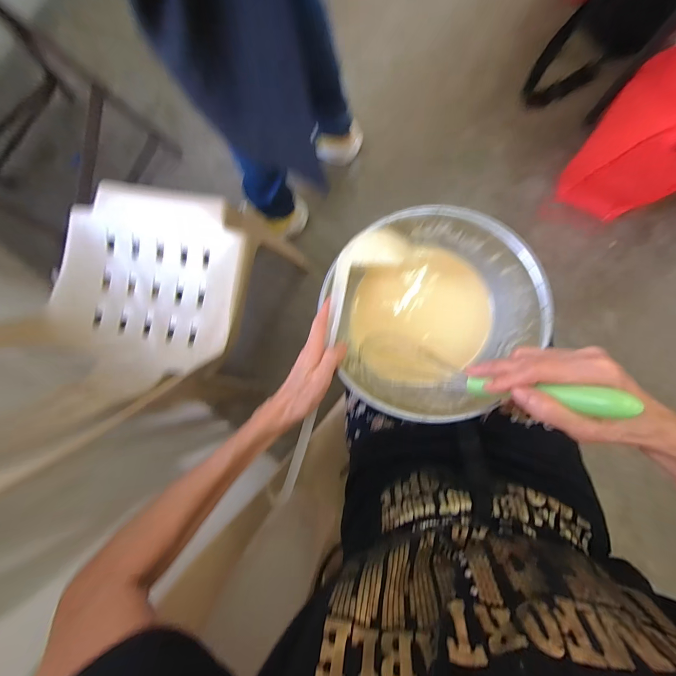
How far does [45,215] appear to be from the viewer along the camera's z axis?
3.837 ft

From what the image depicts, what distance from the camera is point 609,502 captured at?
87.4cm

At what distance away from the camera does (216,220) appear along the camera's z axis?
593 mm

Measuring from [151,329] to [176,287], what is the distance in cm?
9.9

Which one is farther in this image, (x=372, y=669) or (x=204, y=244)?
(x=204, y=244)

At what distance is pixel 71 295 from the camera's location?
0.660 m

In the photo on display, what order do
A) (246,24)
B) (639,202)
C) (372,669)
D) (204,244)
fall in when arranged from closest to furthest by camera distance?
(372,669) → (246,24) → (204,244) → (639,202)

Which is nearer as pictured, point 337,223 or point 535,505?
point 535,505

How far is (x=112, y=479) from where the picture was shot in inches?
29.00

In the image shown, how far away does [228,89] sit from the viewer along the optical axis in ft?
1.648

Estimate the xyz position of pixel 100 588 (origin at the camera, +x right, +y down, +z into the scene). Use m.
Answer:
(-0.194, 0.205, 0.266)

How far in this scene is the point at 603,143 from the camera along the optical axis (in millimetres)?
787

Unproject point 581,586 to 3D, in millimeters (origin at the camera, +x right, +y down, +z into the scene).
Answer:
(158, 161, 211)

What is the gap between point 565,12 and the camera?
0.945m

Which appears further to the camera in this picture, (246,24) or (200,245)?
(200,245)

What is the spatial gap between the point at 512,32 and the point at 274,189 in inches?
35.52

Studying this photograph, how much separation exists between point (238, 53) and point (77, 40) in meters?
0.917

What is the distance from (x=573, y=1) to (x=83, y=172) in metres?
1.517

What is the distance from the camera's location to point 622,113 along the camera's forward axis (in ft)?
2.465

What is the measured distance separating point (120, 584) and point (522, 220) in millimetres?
1103

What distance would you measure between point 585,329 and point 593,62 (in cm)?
76.9

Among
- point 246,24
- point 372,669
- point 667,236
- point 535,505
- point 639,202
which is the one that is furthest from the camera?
point 667,236

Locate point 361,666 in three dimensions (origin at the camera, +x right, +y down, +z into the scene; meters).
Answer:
(0.013, 0.182, 0.180)
